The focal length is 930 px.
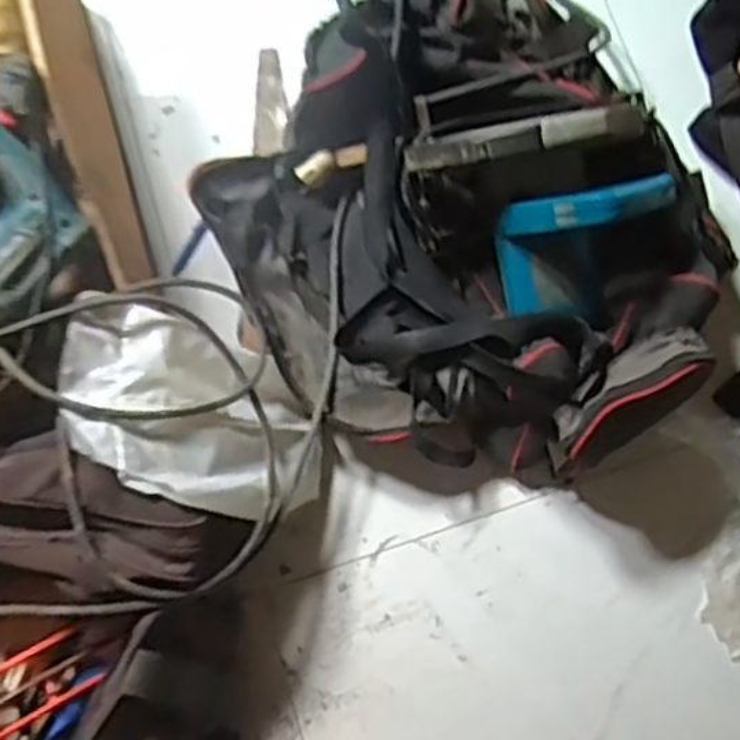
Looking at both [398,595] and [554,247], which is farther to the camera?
[398,595]

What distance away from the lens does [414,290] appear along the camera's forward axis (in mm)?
949

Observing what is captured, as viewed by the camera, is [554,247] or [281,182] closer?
[554,247]

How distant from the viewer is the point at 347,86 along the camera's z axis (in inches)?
36.61

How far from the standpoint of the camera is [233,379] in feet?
3.05

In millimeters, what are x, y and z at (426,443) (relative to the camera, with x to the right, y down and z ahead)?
(58, 73, 955)

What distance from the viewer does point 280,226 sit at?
1.02 metres

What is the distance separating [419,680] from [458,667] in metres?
0.04

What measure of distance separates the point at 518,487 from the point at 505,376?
0.17 metres

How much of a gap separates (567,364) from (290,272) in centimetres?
32.0

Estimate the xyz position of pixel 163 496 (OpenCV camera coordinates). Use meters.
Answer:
(-0.180, 0.110, 0.846)

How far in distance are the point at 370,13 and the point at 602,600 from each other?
65.6 cm

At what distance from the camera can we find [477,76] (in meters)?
0.96

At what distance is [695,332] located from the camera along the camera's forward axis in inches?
33.79

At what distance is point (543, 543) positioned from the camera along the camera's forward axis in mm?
1006

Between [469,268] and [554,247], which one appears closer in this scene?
[554,247]

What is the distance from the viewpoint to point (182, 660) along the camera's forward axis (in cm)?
86.9

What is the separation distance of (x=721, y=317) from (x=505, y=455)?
0.986ft

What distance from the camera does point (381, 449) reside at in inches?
40.56

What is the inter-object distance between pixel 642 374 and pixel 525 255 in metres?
0.16

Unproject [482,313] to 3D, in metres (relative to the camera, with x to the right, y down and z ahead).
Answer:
(0.121, -0.061, 0.990)
